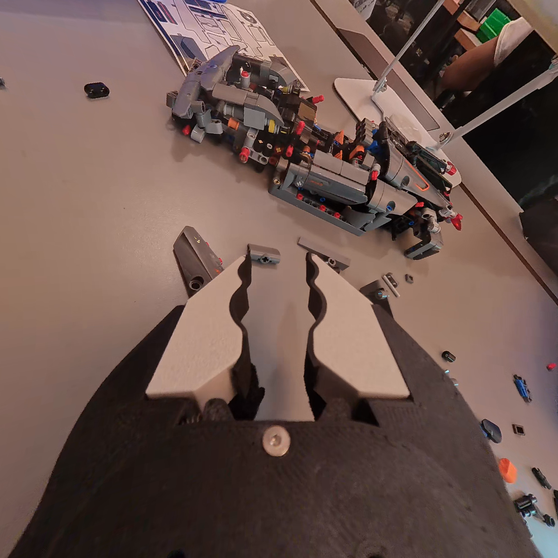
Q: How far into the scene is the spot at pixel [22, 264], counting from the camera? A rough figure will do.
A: 12 centimetres
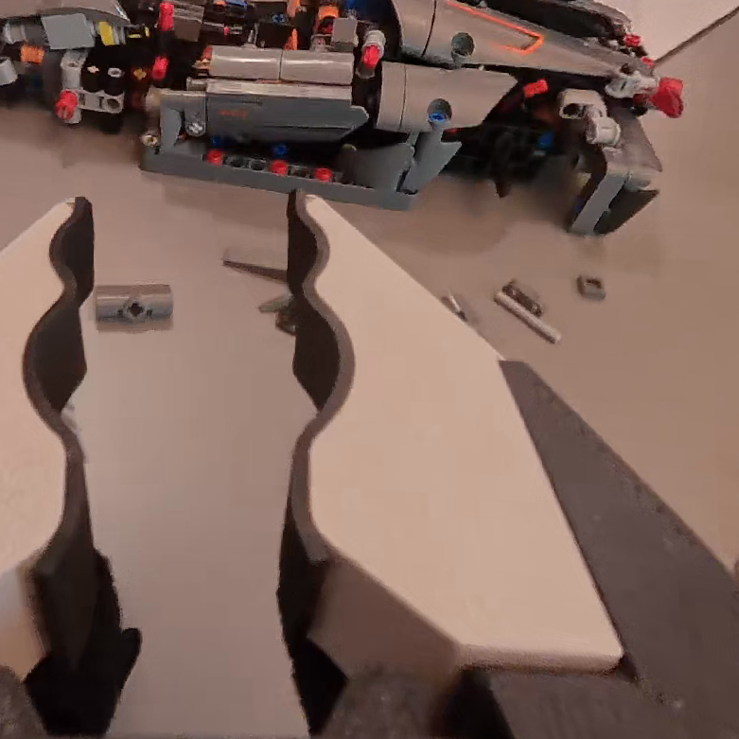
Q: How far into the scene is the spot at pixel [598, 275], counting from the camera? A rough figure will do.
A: 30 centimetres
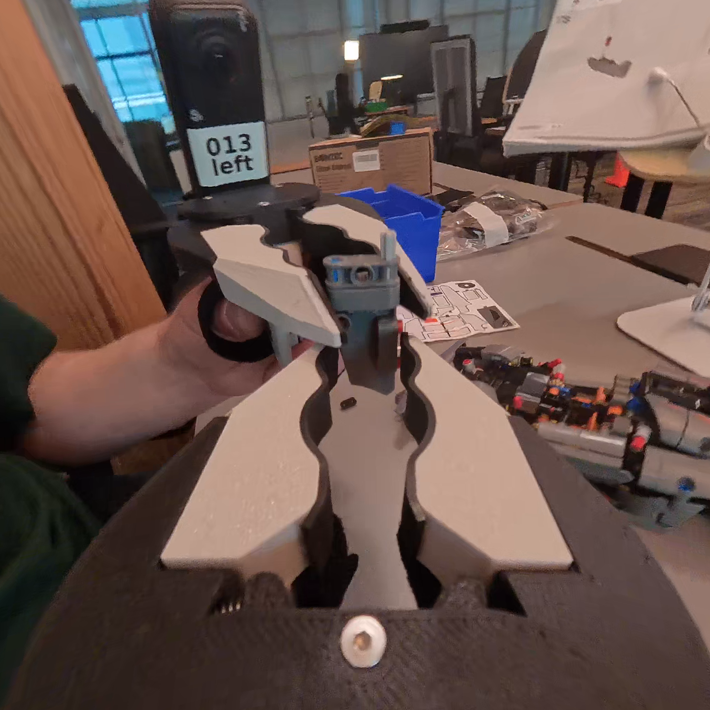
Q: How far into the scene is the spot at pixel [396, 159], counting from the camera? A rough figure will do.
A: 91 centimetres
